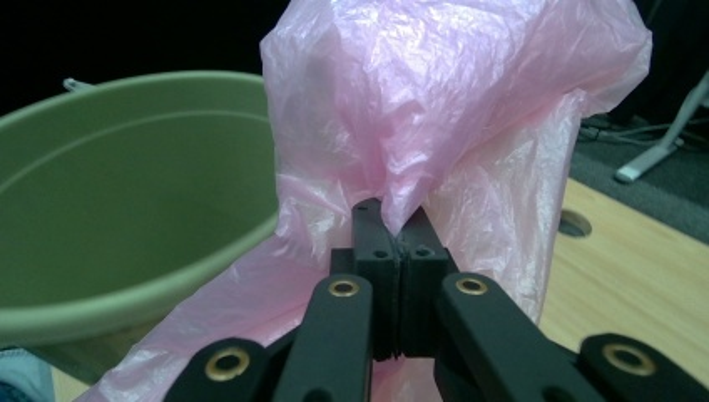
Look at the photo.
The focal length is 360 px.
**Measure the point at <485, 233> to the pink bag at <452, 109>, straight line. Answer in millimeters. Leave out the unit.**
43

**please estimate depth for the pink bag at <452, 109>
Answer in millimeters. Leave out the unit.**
98

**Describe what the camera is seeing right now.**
A black gripper is pinching a crinkled, translucent pink plastic bag next to an open green bin, with a light wood tabletop on the right.

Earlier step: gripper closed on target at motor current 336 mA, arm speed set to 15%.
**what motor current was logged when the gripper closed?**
336 mA

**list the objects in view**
pink plastic bag, green bin, gripper, wooden tabletop, cables

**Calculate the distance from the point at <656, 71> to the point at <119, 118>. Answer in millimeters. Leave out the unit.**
2202

